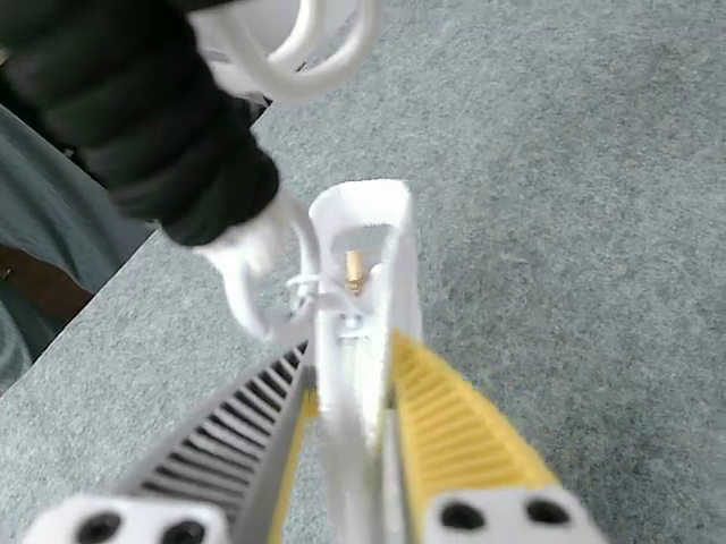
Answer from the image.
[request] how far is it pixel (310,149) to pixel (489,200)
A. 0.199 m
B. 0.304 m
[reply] A
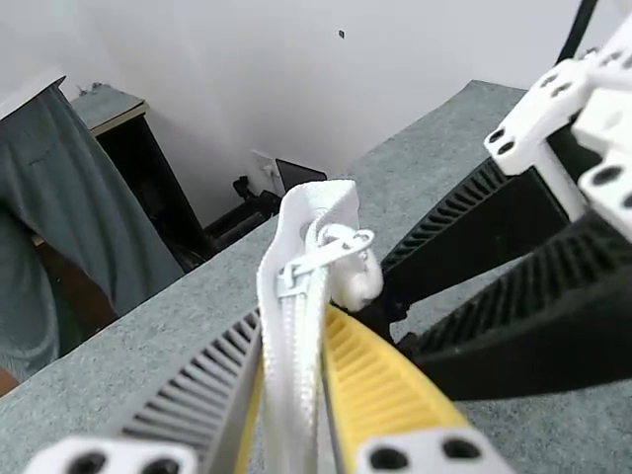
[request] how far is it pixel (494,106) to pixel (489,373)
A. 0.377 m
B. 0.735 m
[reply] B
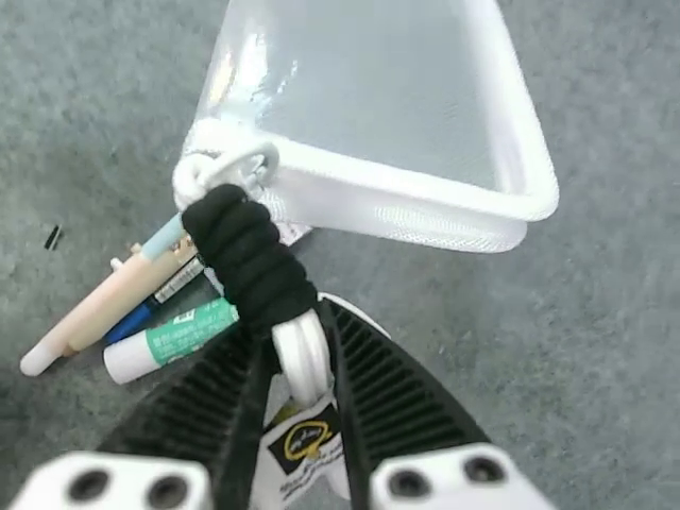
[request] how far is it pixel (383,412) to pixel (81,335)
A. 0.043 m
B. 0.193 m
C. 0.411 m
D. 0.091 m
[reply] B
